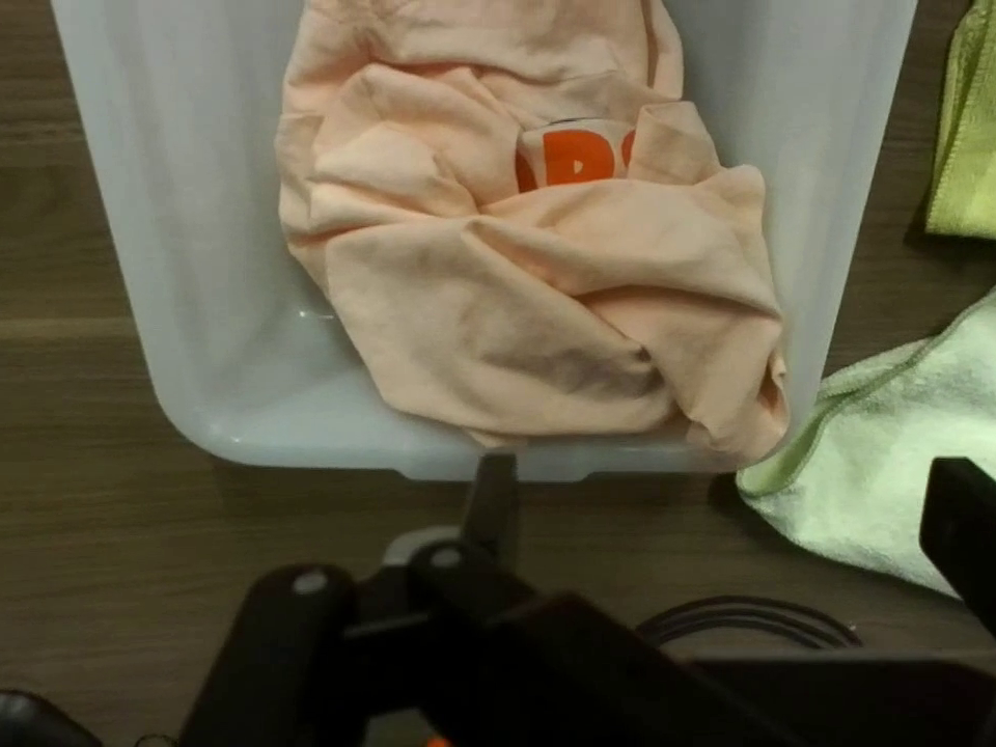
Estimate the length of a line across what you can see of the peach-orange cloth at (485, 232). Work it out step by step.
Physical size ≈ 20.6 cm
Edges: (286, 232), (762, 232)
Size in pixels = 762 − 286 = 476 px
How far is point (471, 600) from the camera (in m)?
0.105
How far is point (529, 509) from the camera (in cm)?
47.4
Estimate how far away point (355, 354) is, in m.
0.368
